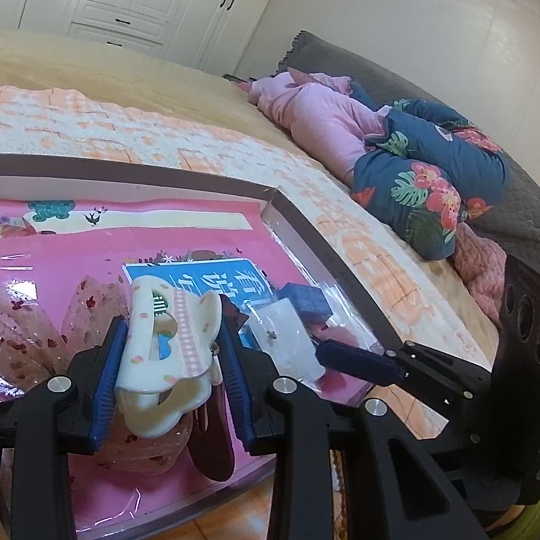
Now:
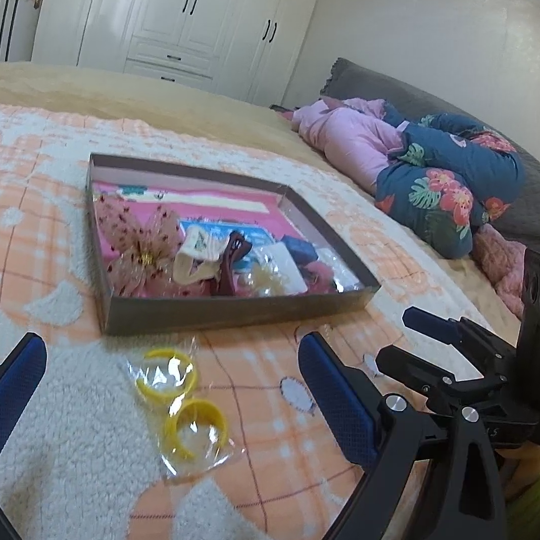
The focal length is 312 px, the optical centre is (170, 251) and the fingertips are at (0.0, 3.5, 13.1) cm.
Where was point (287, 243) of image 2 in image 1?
[294, 299]
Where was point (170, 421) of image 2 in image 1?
out of view
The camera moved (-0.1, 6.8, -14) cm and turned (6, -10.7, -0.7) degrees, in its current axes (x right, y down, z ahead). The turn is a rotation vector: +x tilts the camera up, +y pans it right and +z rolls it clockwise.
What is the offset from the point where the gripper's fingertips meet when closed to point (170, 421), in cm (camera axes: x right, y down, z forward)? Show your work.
Same point in image 1: out of view, so can't triangulate
Depth by eye ≈ 14.8 cm
Right of the camera ≈ 0.0 cm
Down from the camera ≈ 9.0 cm
Offset = (right, down, depth) - fingertips = (0.0, 9.0, 14.8) - (0.0, 3.5, 13.1) = (0.0, 5.5, 1.7) cm
Would the fingertips close on that exact spot? no
